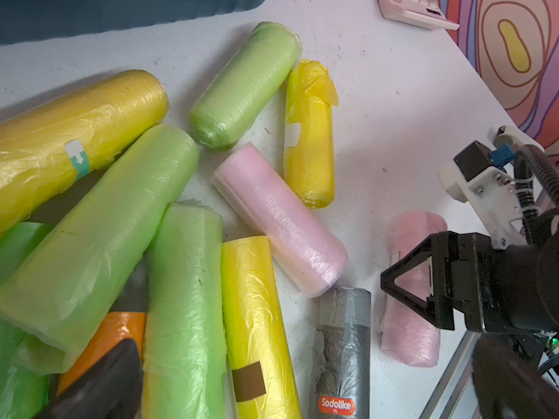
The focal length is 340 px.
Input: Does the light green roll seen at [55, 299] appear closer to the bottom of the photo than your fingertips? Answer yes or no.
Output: No.
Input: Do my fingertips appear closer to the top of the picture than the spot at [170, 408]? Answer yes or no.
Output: Yes.
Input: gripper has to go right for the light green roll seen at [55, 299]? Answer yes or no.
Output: No.
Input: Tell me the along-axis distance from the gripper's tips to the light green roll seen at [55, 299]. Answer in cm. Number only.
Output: 6.3
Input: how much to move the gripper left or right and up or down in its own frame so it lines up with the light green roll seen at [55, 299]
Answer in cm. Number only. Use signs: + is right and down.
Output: (-12.7, 4.6)
